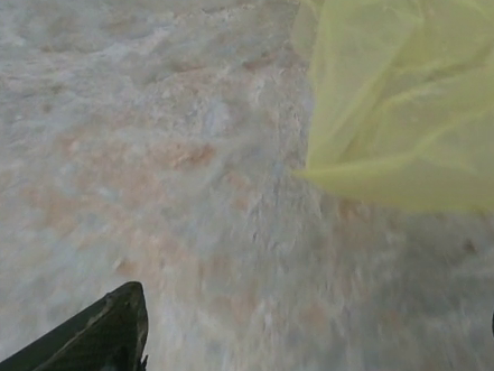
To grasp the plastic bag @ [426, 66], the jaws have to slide right.
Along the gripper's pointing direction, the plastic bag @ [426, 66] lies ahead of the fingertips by 4.7 in.
